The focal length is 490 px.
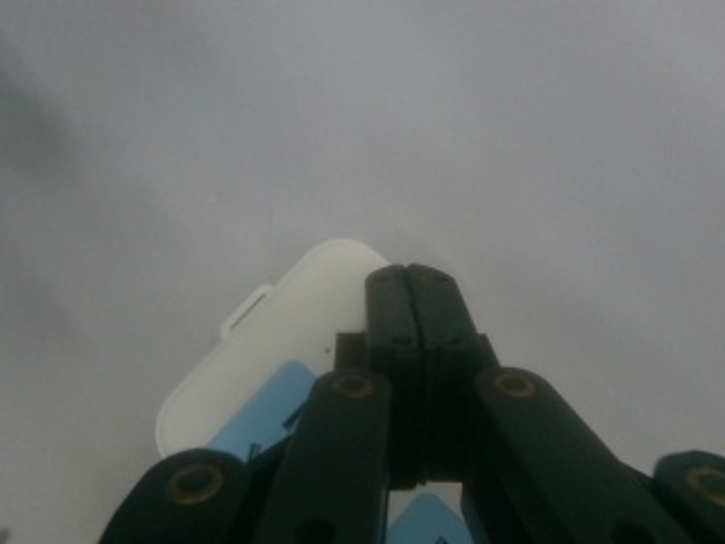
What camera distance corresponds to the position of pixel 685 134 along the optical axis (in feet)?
0.49

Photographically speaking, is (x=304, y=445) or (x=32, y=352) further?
(x=32, y=352)

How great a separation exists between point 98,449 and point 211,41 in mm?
133

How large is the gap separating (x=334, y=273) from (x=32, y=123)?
0.395 feet

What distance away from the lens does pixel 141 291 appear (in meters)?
0.15

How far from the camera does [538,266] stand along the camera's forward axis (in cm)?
14.6

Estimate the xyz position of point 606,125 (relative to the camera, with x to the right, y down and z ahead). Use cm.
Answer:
(7.5, -4.5, 15.1)

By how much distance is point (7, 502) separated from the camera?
5.65 inches

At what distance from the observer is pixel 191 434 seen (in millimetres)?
115

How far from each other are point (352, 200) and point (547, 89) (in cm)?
7.0

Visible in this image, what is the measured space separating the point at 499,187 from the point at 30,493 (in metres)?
0.17

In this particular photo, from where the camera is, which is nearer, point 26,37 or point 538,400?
point 538,400

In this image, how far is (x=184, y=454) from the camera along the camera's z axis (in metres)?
0.06

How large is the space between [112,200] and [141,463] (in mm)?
81

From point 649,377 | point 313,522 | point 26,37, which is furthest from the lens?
point 26,37

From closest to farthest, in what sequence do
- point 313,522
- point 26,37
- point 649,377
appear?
point 313,522, point 649,377, point 26,37

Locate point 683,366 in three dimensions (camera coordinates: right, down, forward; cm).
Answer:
(9.2, 2.7, 14.0)

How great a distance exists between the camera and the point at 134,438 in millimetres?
145

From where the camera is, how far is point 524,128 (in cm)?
15.2

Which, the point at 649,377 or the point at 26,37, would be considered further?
the point at 26,37

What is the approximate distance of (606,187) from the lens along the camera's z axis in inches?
5.84

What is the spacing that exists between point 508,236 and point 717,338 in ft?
0.21

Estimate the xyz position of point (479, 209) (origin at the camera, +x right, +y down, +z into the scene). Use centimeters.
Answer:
(3.5, -1.9, 14.9)
